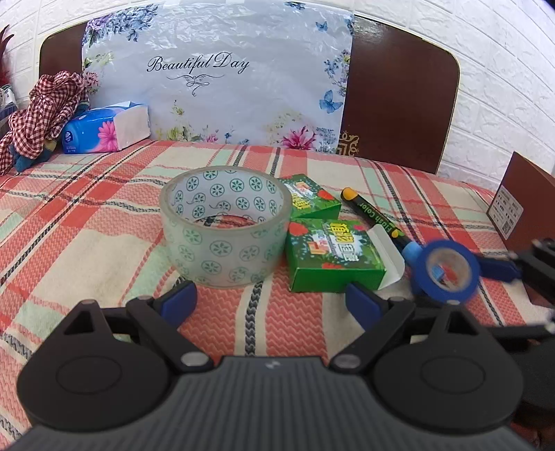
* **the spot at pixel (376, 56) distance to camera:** 12 in
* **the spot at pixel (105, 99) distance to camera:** 14 in
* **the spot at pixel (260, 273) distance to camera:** 6 in
